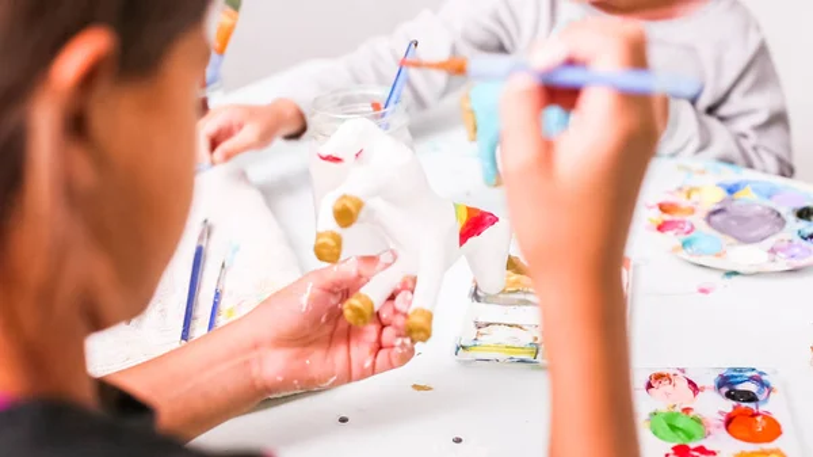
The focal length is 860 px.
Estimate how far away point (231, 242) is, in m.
0.63
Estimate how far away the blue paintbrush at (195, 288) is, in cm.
61.5
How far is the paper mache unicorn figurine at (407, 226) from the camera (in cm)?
45.8
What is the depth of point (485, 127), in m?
0.73
